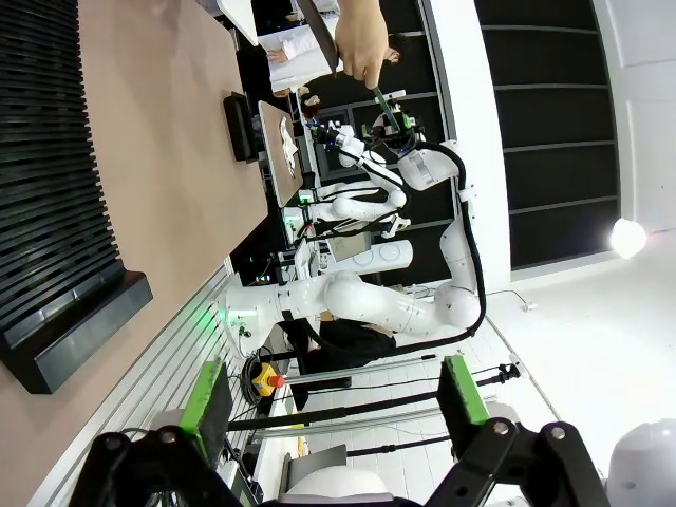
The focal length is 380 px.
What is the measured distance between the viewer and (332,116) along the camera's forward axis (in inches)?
187.19

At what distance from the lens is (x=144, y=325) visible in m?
0.408

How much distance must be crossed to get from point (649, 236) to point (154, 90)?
240.93 inches

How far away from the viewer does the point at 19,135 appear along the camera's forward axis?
8.34 inches

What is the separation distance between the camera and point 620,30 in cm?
353.3

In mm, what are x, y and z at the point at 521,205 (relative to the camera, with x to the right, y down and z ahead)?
(2591, -760, 4953)

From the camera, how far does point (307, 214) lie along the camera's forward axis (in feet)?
7.196

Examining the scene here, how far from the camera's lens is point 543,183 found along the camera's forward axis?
4825 mm

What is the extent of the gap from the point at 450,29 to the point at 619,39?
101.75 inches

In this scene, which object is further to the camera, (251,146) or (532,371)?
(532,371)

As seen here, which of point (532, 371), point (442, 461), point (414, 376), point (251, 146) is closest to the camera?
point (251, 146)

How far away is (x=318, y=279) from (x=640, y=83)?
5.401 m

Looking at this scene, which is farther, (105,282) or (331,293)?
(331,293)

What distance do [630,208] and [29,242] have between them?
645.6 centimetres

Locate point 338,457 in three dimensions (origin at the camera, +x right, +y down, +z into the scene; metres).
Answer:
(0.002, 0.580, 1.017)

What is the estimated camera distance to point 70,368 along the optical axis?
0.219 meters

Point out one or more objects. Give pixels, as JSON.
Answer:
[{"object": "PCB", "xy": [380, 95]}]

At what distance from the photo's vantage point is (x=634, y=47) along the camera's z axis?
3.412m
